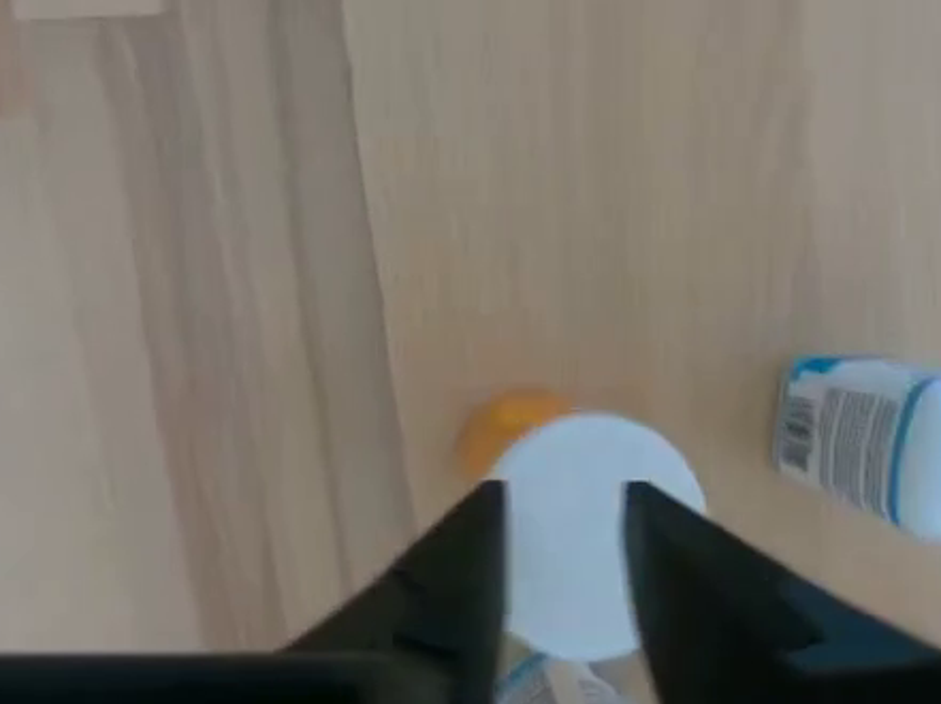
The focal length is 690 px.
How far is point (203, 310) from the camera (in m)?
0.215
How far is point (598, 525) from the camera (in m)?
0.124
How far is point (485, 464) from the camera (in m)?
0.178
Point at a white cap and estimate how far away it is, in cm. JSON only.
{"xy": [566, 468], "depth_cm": 12.2}
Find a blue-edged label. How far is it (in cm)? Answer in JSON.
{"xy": [850, 395], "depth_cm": 16.5}
